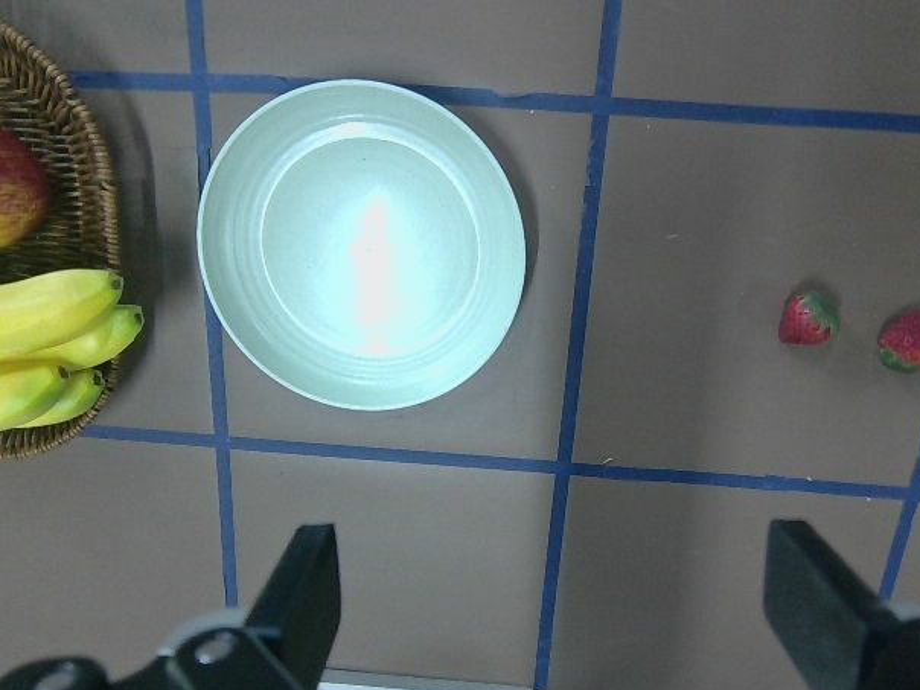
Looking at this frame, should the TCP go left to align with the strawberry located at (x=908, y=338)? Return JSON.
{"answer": false}
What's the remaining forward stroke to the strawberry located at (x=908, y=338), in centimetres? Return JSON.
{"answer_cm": 27.4}
